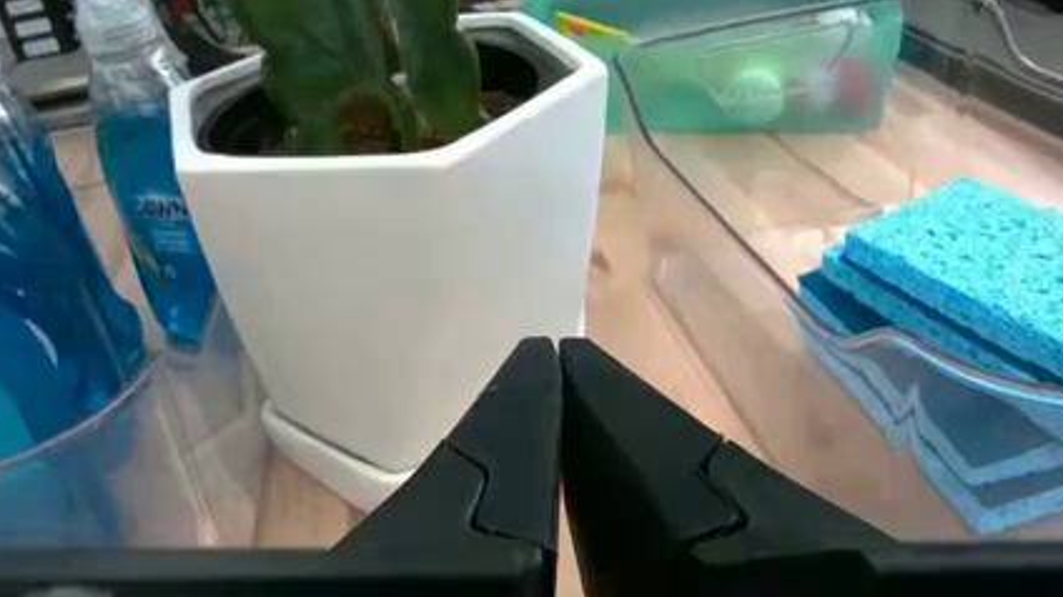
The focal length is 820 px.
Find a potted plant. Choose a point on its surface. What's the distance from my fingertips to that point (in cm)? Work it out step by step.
Where the fingertips would meet: at (572, 382), depth ≈ 10.9 cm
Potted plant: at (439, 174), depth ≈ 20.4 cm
Forward = object depth - fingertip depth = 20.4 - 10.9 = 9.5 cm
Right of the fingertips ≈ -2.4 cm
Down from the fingertips ≈ -3.5 cm
Total distance = √(forward² + right² + down²) = √(9.5² + (-2.4)² + (-3.5)²) = 10.4 cm
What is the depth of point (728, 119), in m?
0.511
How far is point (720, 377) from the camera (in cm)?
32.1
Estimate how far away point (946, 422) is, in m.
0.248
